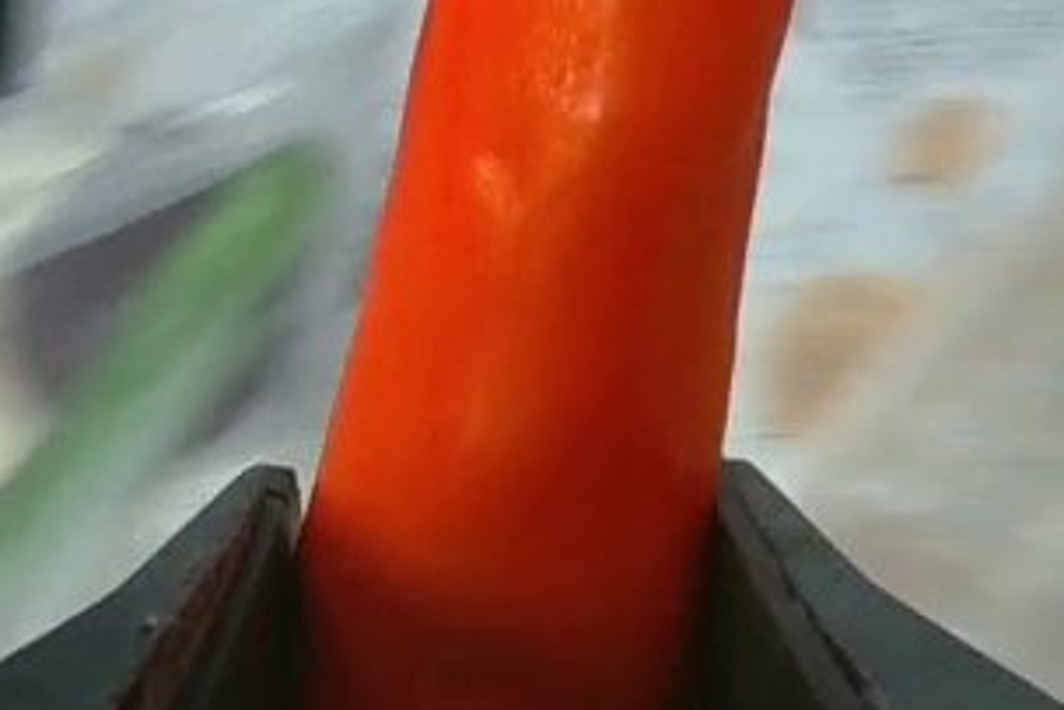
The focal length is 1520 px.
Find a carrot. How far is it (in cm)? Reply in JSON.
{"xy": [519, 470], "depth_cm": 11.6}
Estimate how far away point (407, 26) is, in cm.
46.1
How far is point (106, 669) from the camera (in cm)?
8.9
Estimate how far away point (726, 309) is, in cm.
12.2
